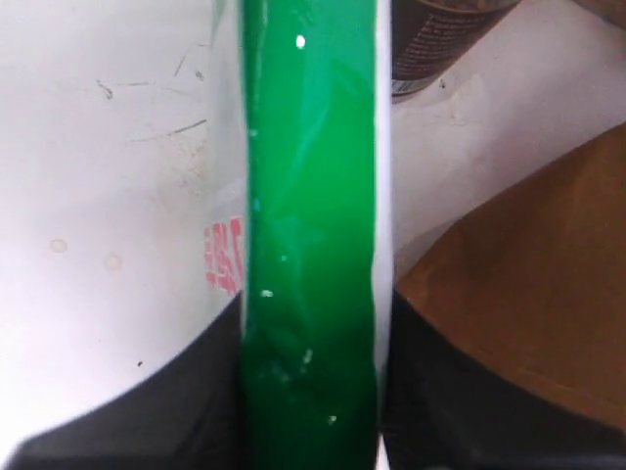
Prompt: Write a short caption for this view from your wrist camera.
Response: A glossy green package fills the middle of the view above a scuffed white surface, with a dark cylindrical container and a brown area nearby.

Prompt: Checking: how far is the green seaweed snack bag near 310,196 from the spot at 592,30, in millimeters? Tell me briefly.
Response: About 259 mm apart.

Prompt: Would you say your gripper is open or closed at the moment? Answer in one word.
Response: Closed

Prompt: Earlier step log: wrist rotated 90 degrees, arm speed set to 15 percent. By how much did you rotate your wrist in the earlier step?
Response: 90 degrees

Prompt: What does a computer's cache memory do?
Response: It keeps frequently used data close at hand so the processor can get to it faster.

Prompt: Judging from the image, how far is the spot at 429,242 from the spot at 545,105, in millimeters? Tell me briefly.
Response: Roughly 98 mm in a straight line.

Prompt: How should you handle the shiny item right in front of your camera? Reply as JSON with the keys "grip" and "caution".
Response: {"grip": "gentle but secure", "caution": "avoid crushing or puncturing it"}

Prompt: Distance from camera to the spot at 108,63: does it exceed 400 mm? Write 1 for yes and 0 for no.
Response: 0

